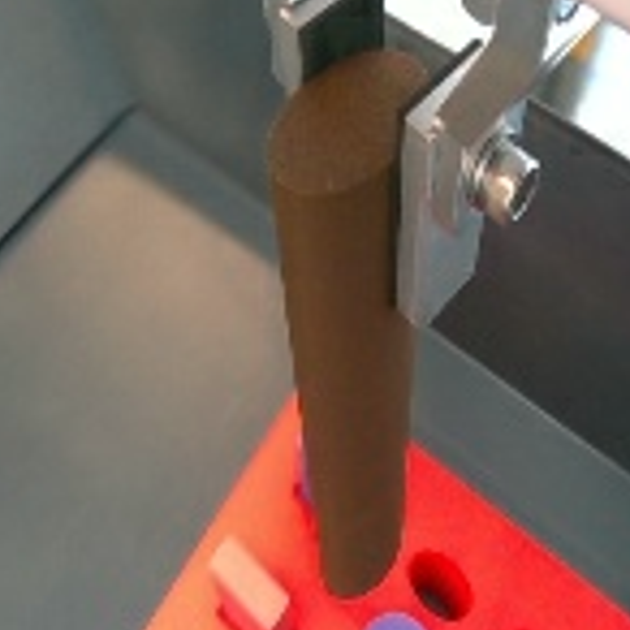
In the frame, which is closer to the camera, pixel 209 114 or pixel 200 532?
pixel 200 532

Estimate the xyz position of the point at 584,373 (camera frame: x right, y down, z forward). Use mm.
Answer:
(182, 30, 444)

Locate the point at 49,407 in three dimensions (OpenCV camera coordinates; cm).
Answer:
(-18.3, 4.9, 47.2)

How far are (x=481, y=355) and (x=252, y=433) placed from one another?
17.0 cm

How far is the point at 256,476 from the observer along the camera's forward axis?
39.7cm

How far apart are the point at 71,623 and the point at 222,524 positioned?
11.1cm

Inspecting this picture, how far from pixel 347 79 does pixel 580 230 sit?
31.8 cm

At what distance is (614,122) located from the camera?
1.293 feet

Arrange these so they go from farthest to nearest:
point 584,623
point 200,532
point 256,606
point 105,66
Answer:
point 105,66
point 200,532
point 584,623
point 256,606

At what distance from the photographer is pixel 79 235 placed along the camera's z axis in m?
0.538

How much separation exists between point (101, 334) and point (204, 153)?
0.146 meters

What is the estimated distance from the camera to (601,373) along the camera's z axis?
43.7 centimetres

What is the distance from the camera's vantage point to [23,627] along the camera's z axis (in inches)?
16.01

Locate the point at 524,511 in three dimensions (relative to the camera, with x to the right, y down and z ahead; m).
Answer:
(0.141, 0.099, 0.440)

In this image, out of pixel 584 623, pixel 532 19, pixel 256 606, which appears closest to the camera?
pixel 532 19

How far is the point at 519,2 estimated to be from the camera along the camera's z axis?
0.334ft

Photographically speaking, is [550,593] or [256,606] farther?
[550,593]

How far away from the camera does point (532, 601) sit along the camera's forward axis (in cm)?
36.5

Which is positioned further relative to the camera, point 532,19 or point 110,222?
point 110,222

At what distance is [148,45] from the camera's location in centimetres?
55.5

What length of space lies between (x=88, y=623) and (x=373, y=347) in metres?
0.331

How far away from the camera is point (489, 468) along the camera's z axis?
0.454 m

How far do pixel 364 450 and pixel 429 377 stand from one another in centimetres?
31.9
